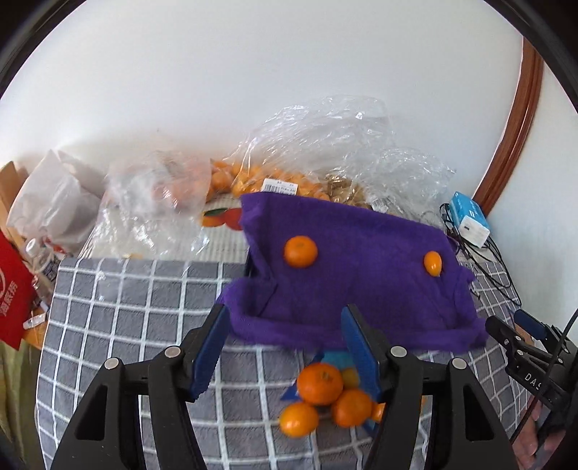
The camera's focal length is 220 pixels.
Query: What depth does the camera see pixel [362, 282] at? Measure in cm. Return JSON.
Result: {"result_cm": 27.6}
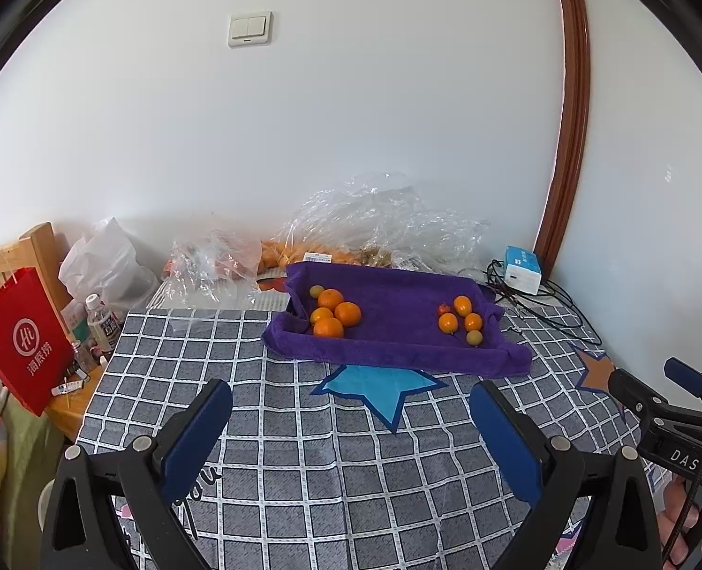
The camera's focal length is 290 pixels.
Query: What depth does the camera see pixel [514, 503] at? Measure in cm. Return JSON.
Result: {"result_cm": 20.3}
